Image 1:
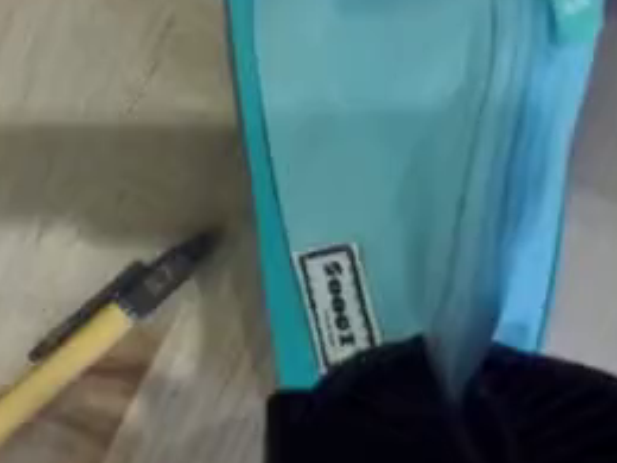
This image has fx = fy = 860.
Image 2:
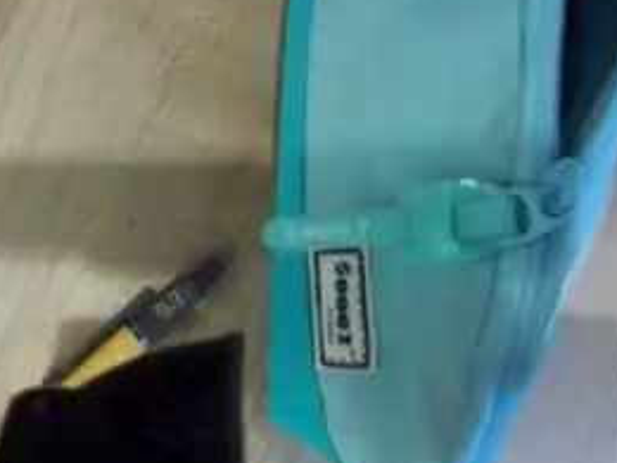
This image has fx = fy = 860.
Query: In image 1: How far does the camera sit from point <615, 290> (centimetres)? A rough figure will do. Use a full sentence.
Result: By my estimate, point <615, 290> is 29 cm from the camera.
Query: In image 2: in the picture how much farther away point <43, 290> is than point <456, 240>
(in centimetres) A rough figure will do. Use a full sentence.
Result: Point <43, 290> is farther from the camera than point <456, 240> by 7 cm.
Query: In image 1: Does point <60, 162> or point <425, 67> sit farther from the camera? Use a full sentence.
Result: Seen from the camera, of point <60, 162> and point <425, 67> the further one is point <60, 162>.
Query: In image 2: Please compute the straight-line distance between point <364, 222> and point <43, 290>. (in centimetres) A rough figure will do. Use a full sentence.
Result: The straight-line distance between point <364, 222> and point <43, 290> is 11 cm.
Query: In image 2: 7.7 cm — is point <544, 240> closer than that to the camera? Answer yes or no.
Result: no
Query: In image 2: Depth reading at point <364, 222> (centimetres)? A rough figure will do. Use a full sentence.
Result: Point <364, 222> sits 22 cm from the camera.
